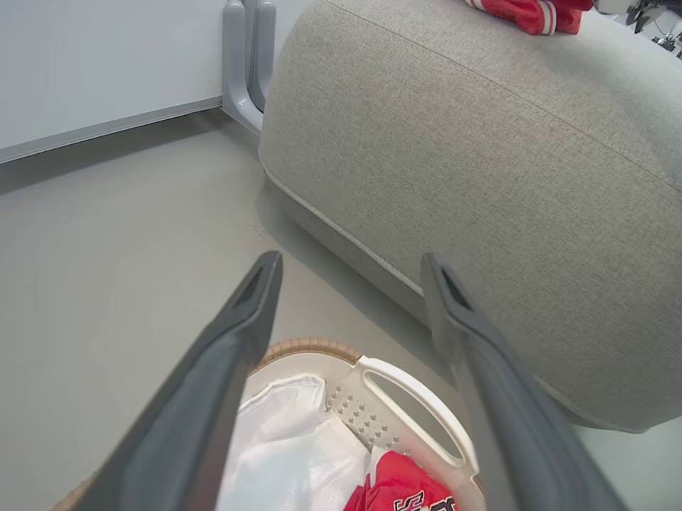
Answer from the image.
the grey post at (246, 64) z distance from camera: 67.5cm
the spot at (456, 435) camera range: 25.7cm
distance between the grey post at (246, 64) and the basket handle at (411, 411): 67.7cm
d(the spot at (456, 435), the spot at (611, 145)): 25.9cm
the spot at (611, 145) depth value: 27.2cm
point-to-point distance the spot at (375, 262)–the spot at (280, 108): 21.7cm
